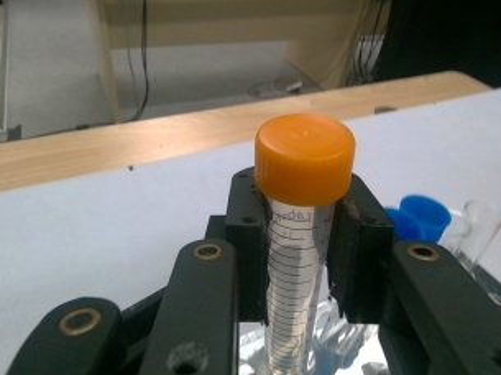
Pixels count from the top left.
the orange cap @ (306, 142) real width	24 mm.
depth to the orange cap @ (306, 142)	86 mm.
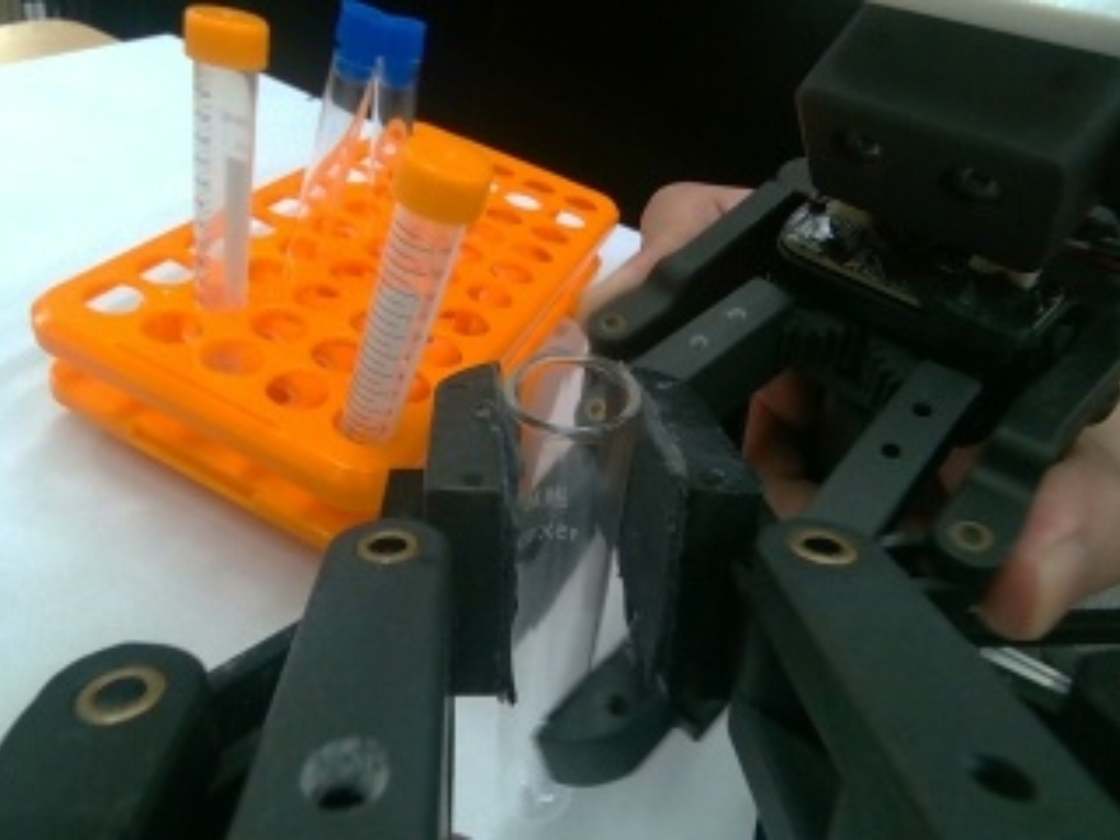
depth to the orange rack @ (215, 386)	210 mm.
